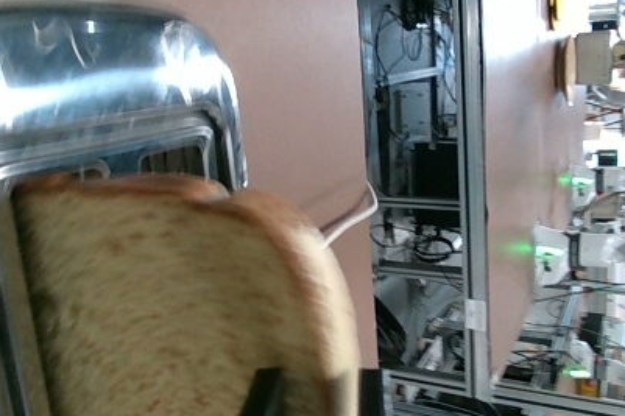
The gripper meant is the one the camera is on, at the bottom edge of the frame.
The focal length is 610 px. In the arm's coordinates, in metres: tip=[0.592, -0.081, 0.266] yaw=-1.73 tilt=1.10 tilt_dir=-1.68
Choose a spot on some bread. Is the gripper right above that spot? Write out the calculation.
Bread: at (158, 321)
Spot straight below the gripper: left of the image
Gap right in the image ~ -0.012 m (measured in the arm's xy plane; from this camera angle, the point appears right of the landing spot)
Gap up in the image ~ 0.020 m
Image right, in the arm's axes = (cos(yaw), sin(yaw)) = (cos(-1.73), sin(-1.73)) = (-0.159, -0.987)
Image up, in the arm's axes = (-sin(yaw), cos(yaw)) = (0.987, -0.159)
Move = gap right * image right + gap up * image up = -0.012 * (-0.159, -0.987) + 0.020 * (0.987, -0.159) = (0.022, 0.009) m
Goal = tip + move = (0.592, -0.081) + (0.022, 0.009) = (0.614, -0.072) m
Length of the move = sqrt(0.022**2 + 0.009**2) = 0.024 m
Lined up (within 0.02 m)? 0.024 >= 0.02, so no
